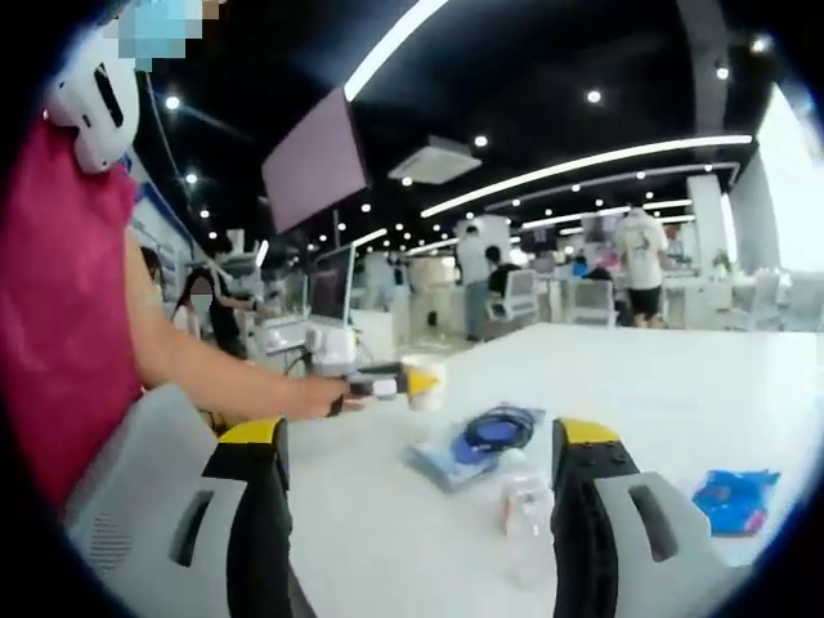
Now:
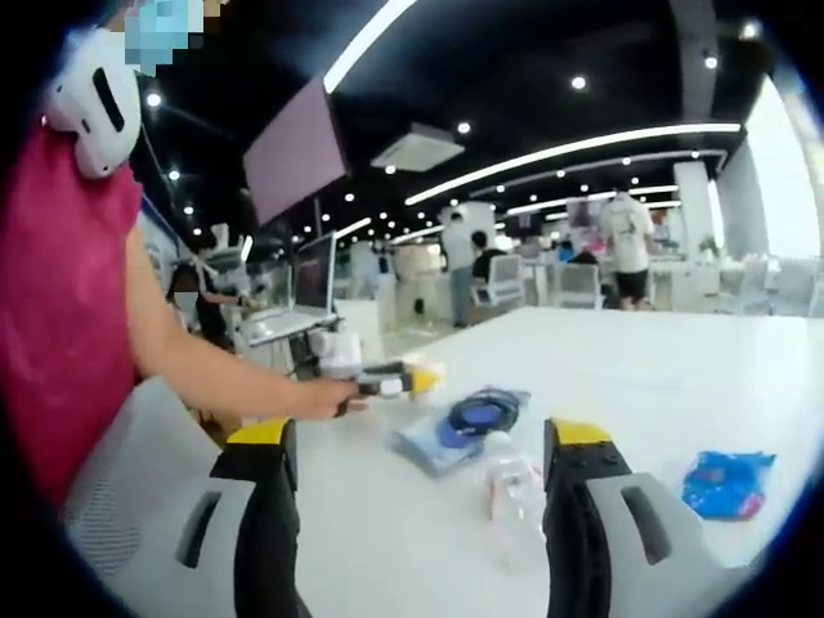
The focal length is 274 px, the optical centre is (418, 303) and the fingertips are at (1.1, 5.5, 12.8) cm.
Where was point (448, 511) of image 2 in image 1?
[461, 526]
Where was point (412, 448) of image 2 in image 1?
[428, 464]
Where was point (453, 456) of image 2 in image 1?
[468, 472]
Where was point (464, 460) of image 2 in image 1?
[478, 476]
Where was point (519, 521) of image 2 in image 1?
[534, 537]
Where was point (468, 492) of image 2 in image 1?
[482, 508]
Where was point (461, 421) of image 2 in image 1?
[477, 438]
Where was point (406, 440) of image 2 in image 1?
[421, 456]
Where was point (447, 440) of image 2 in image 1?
[462, 457]
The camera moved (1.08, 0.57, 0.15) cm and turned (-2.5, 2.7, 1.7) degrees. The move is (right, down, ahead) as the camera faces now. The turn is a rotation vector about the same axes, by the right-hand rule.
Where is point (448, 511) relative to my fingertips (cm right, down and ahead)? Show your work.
Same point in image 1: (461, 526)
Lens distortion: too large to triangulate
Depth by eye ≈ 22.1 cm
Right of the camera ≈ 3.1 cm
Down from the camera ≈ 21.6 cm
Offset = (right, down, depth) - fingertips = (3.1, 21.6, 22.1) - (1.1, 5.5, 12.8) = (2.0, 16.1, 9.3) cm
Between the fingers? no
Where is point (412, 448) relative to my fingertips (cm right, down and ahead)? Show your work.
Same point in image 1: (428, 464)
Lens distortion: too large to triangulate
Depth by eye ≈ 32.8 cm
Right of the camera ≈ -0.8 cm
Down from the camera ≈ 19.4 cm
Offset = (right, down, depth) - fingertips = (-0.8, 19.4, 32.8) - (1.1, 5.5, 12.8) = (-1.9, 13.9, 20.0) cm
Between the fingers? no
